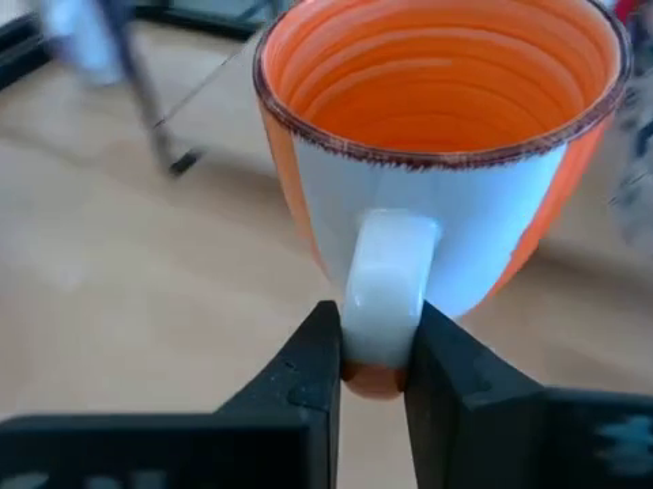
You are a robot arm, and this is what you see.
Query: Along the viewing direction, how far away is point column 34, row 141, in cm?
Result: 39.5 cm
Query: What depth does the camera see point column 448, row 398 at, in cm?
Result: 6.4 cm
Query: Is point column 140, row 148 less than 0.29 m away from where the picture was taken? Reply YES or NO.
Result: NO
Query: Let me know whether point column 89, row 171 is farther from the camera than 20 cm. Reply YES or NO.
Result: YES
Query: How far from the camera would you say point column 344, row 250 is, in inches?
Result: 4.4 in
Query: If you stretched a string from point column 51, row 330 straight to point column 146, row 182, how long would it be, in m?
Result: 0.138 m
